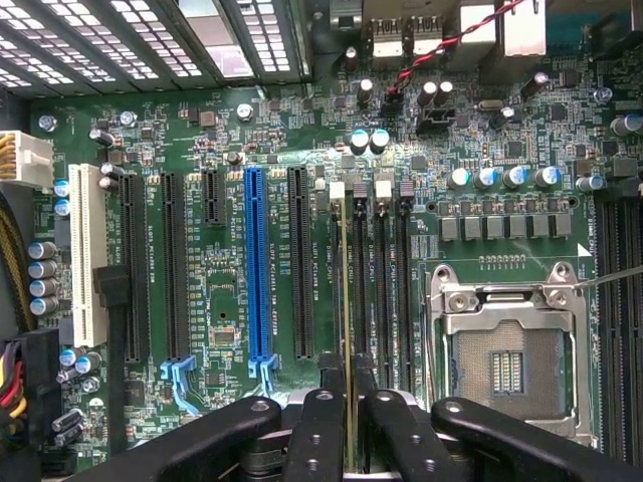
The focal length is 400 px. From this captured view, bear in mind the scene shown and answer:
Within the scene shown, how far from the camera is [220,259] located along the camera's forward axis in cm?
19.5

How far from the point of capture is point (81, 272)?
0.184m

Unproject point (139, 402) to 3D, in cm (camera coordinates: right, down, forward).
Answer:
(-9.1, 7.8, 19.6)

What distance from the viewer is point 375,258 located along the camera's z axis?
0.190 m

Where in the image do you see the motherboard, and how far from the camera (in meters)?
(202, 151), 0.195 meters

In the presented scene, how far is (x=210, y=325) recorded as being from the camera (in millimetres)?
195

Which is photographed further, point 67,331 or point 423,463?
point 67,331

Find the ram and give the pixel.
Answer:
(346,301)

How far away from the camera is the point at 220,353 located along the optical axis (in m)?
0.194

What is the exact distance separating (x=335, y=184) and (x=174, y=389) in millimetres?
118

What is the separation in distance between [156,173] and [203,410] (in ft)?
0.394

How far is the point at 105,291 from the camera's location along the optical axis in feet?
0.571

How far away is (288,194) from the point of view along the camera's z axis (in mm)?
188

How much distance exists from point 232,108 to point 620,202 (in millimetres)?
190

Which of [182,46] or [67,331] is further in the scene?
[67,331]

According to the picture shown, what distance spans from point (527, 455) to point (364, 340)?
0.361 ft

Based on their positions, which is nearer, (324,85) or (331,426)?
(331,426)

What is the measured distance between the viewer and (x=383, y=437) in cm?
8.9

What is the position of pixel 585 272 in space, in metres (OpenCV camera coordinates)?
(0.126, 0.013, 0.186)
